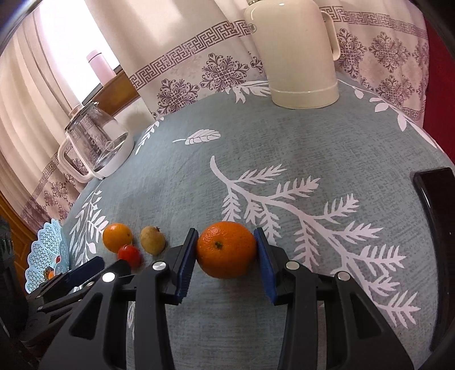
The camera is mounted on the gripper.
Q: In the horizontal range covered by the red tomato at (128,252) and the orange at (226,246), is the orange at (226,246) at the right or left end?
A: right
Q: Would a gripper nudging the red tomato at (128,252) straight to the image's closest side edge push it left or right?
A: left
